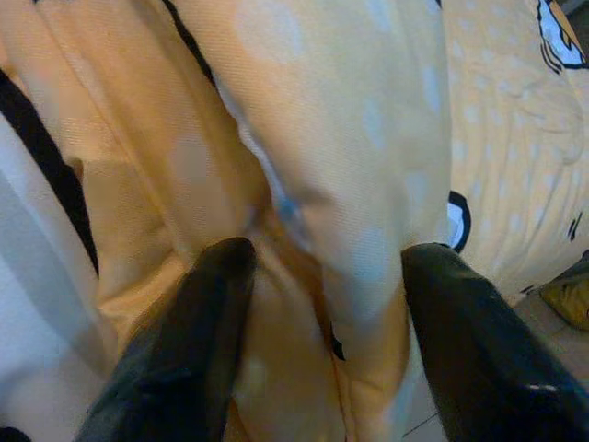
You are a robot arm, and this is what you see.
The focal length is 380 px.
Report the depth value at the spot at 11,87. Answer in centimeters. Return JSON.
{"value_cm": 8.5}
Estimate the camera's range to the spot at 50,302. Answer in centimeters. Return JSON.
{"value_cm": 8.9}
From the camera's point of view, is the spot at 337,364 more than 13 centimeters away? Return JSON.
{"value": false}
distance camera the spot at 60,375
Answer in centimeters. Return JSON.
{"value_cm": 8.9}
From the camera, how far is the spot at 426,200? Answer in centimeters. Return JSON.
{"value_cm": 11.3}
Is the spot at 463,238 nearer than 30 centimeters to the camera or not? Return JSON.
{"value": true}
